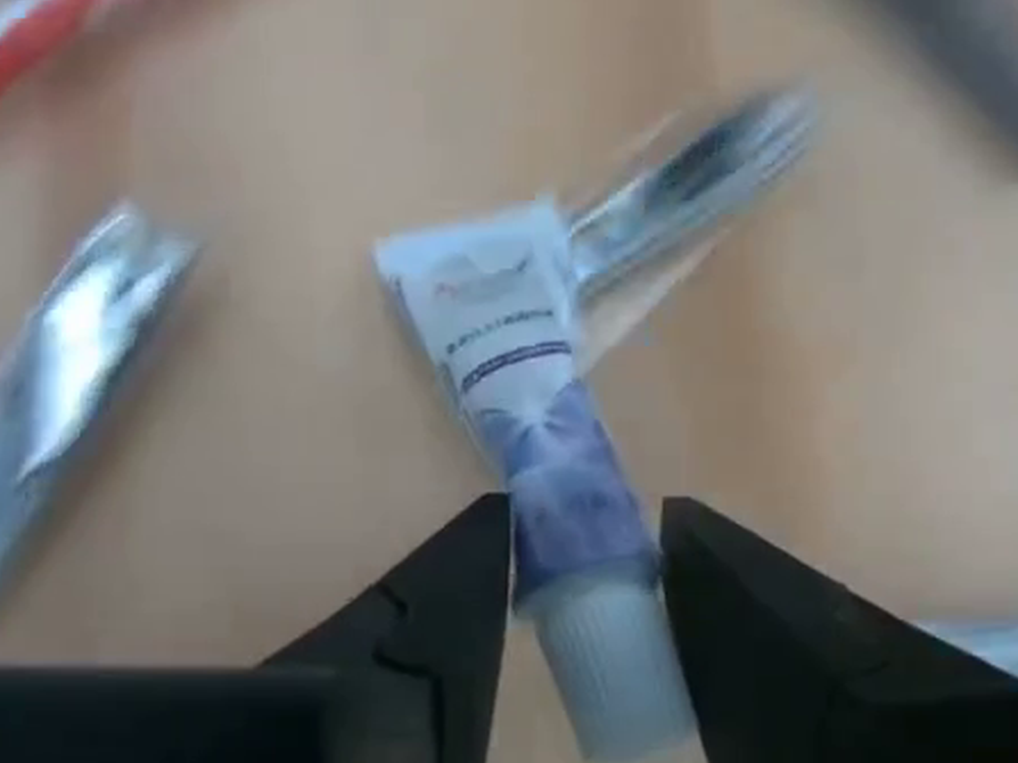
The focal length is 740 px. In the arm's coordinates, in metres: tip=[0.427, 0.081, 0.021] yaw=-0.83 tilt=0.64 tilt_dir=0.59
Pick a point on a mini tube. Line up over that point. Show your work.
Mini tube: at (547, 447)
Going straight down, the gripper lands at: (602, 518)
Error right in the image ≈ -0.008 m
Error up in the image ≈ 0.010 m
Image right, in the arm's axes = (cos(yaw), sin(yaw)) = (cos(-0.83), sin(-0.83)) = (0.675, -0.738)
Image up, in the arm's axes = (-sin(yaw), cos(yaw)) = (0.738, 0.675)
Move = error right * image right + error up * image up = -0.008 * (0.675, -0.738) + 0.010 * (0.738, 0.675) = (0.002, 0.013) m
Goal = tip + move = (0.427, 0.081) + (0.002, 0.013) = (0.429, 0.094) m
Distance to move = sqrt(0.002^2 + 0.013^2) = 0.013 m
Lined up to begin with (within 0.02 m)? 0.013 < 0.02, so yes
